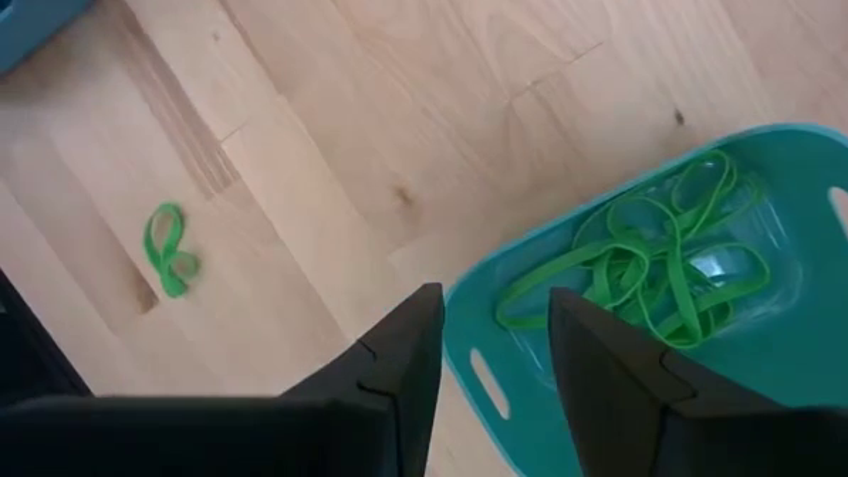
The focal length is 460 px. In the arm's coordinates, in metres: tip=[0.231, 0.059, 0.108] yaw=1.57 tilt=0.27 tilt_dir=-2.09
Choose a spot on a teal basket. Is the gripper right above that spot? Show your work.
Teal basket: at (796, 364)
Where the gripper would land: (534, 209)
Offset right in the picture ≈ 0.107 m
Offset up in the picture ≈ -0.051 m
Picture right, in the arm's axes = (cos(yaw), sin(yaw)) = (cos(1.57), sin(1.57)) = (0.001, 1.000)
Picture up, in the arm's axes = (-sin(yaw), cos(yaw)) = (-1.000, 0.001)
Move = offset right · picture right + offset up · picture up = 0.107 · (0.001, 1.000) + (-0.051) · (-1.000, 0.001) = (0.051, 0.107) m
Goal = tip + move = (0.231, 0.059) + (0.051, 0.107) = (0.282, 0.166) m
Length of the move = √(0.051² + 0.107²) = 0.119 m
Lined up (within 0.02 m)? 0.119 ≥ 0.02, so no
